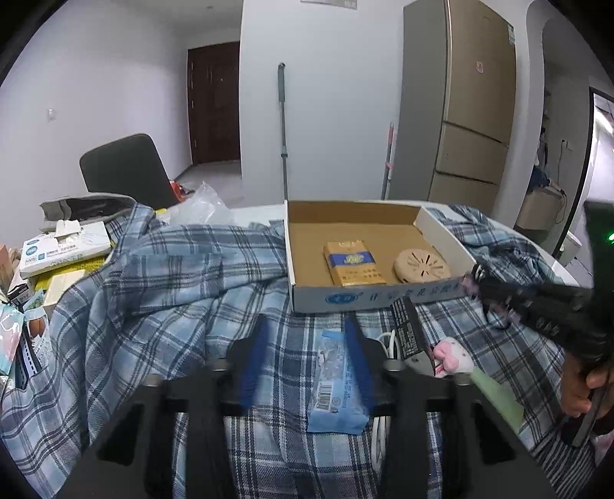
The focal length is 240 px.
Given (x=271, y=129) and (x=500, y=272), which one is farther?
(x=271, y=129)

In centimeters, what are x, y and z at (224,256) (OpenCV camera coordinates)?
(-9.1, -0.3, 25.2)

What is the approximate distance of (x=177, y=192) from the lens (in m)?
2.032

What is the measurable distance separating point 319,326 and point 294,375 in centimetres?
5.9

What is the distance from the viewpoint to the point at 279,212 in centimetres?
42.7

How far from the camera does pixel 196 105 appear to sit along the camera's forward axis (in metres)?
2.919

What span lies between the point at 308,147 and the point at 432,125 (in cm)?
70.7

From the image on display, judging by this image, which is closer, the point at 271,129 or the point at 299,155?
the point at 271,129

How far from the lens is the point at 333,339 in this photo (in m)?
0.184

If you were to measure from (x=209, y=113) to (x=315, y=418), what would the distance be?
412.1 cm

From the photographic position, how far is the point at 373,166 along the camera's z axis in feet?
4.493

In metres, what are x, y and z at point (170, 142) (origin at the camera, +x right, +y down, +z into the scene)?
(-1.875, -1.596, 2.560)

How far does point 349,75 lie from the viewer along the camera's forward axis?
1021 millimetres

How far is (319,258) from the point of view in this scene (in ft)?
0.992

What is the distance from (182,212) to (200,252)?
100mm

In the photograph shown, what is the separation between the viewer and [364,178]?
4.630 feet

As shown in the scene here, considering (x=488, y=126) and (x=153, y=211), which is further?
(x=488, y=126)
